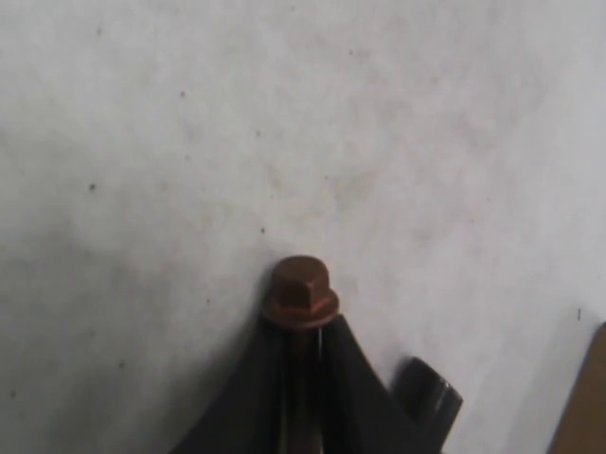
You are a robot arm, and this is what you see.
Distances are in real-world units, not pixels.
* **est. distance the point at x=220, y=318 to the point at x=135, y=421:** 0.029m
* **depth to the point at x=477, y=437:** 0.161m
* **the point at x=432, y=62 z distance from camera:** 0.123m
